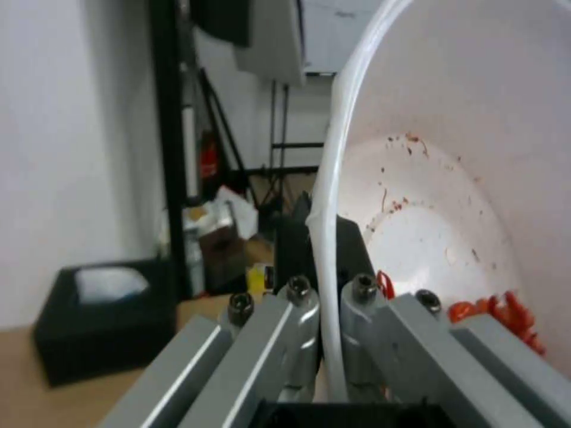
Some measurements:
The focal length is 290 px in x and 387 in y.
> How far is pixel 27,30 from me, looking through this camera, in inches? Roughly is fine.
About 15 in from the camera.
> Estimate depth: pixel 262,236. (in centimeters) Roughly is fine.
Roughly 204 cm from the viewpoint.
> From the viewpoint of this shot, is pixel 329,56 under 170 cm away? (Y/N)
N
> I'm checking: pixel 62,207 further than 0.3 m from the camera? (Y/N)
Y
